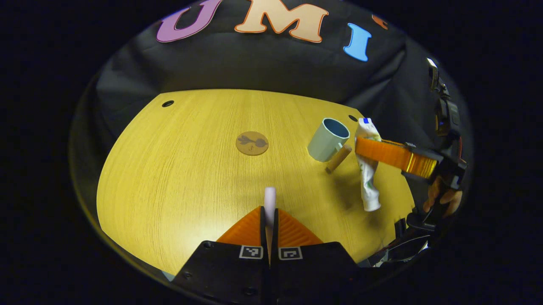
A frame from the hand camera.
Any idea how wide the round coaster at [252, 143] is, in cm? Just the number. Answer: 8.3
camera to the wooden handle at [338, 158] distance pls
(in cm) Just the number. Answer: 27.2
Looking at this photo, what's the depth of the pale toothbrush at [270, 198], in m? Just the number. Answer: 0.142
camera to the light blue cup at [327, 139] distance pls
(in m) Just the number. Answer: 0.286
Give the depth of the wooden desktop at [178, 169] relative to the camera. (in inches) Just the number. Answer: 9.7
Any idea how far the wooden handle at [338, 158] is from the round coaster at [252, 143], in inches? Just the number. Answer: 8.3
